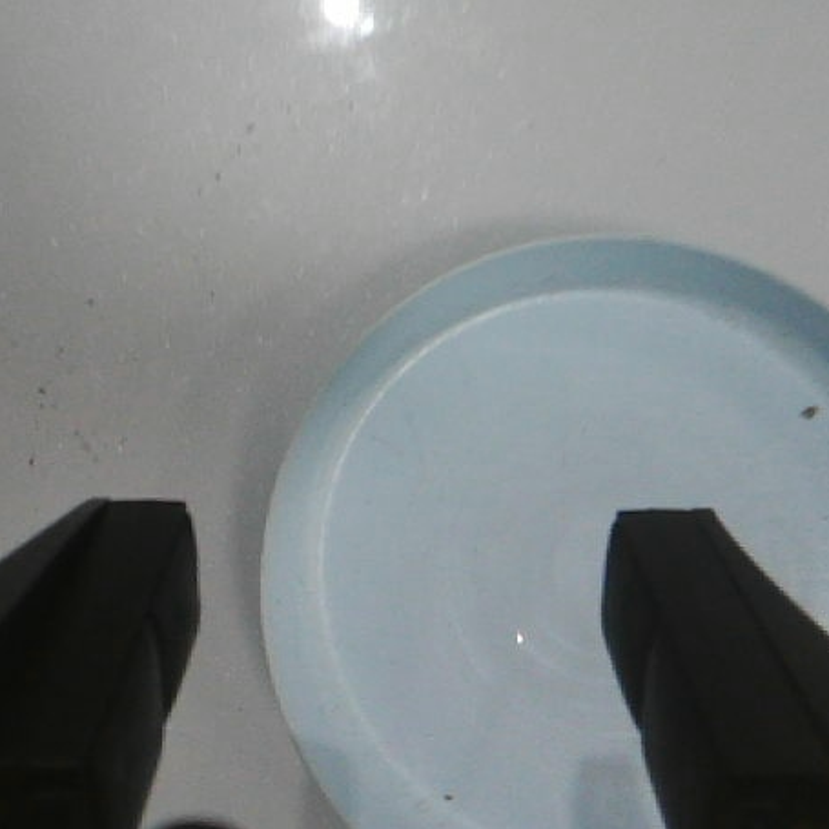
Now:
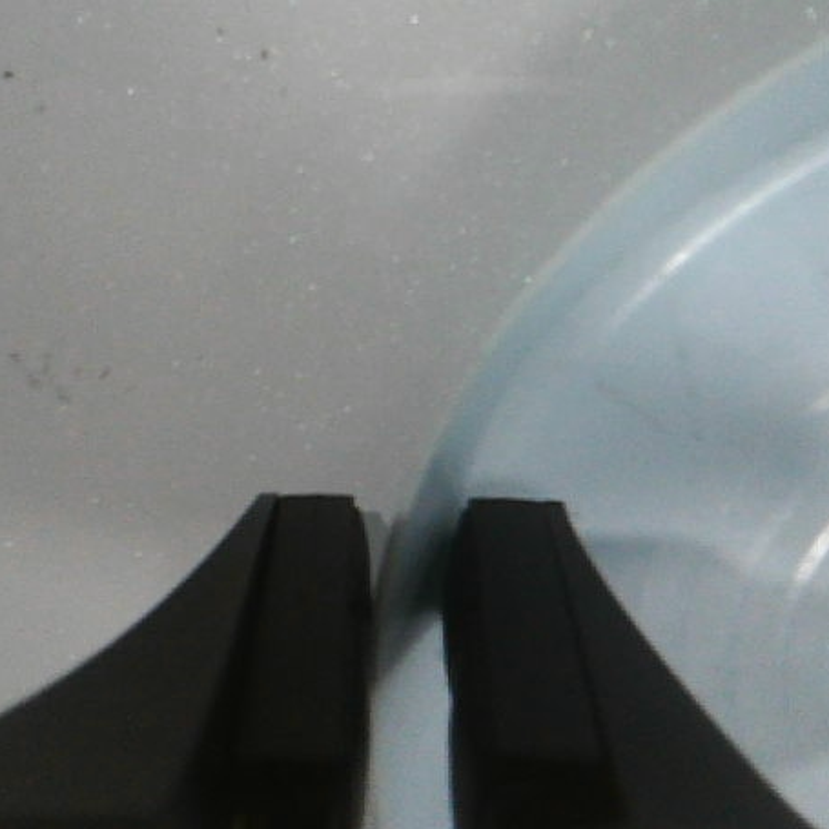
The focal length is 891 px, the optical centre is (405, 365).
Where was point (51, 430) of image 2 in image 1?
[90, 472]
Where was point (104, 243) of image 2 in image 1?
[131, 376]
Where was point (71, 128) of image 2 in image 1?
[122, 323]
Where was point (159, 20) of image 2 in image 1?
[169, 277]
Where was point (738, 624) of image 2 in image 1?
[438, 563]
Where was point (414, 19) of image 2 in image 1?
[284, 279]
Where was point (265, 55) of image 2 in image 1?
[217, 293]
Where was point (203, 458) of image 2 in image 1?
[170, 485]
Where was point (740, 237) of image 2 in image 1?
[427, 374]
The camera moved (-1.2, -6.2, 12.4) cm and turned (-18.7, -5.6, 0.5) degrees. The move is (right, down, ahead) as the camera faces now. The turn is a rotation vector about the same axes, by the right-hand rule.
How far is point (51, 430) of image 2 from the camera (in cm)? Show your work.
In image 1: (90, 472)
Lens distortion: small
With the camera's turn undone = (90, 472) rotated by (18.7, 5.6, -0.5) degrees = (182, 181)
Shift in y = 181 - 430 = -249 px
Pixels from centre = 181 - 365 = -184 px
Depth = (focal length * move down - pixels from centre * move ahead) / shift = (891 * (-6.2) - (-184) * 12.4) / (-249) = (-5524.2 - (-2281.6)) / (-249) = -3242.6 / (-249) = 13.0 cm
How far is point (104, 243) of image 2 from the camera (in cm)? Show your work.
In image 1: (131, 376)
Lens distortion: small
With the camera's turn undone = (131, 376) rotated by (18.7, 5.6, -0.5) degrees = (212, 81)
Shift in y = 81 - 243 = -162 px
Pixels from centre = 81 - 365 = -284 px
Depth = (focal length * move down - pixels from centre * move ahead) / shift = (891 * (-6.2) - (-284) * 12.4) / (-162) = (-5524.2 - (-3521.6)) / (-162) = -2002.6 / (-162) = 12.4 cm
